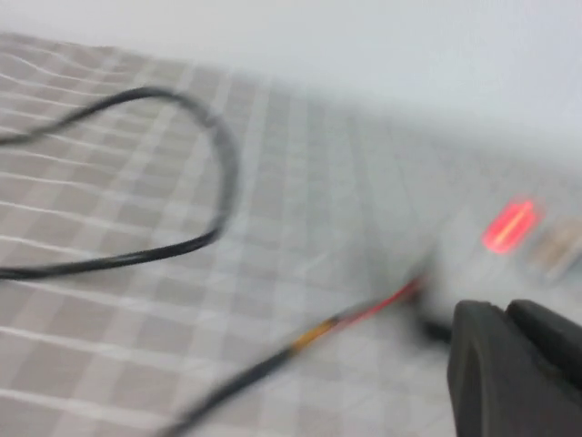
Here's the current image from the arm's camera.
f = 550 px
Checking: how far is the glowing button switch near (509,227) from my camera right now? Around 356 mm
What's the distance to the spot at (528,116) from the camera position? Around 745 mm
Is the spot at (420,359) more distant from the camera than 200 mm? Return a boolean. True
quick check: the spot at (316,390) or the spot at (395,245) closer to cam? The spot at (316,390)
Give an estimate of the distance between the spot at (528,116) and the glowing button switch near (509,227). Around 455 mm
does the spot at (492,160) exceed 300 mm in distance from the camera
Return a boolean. True
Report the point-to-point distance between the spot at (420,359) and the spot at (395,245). Around 129 mm
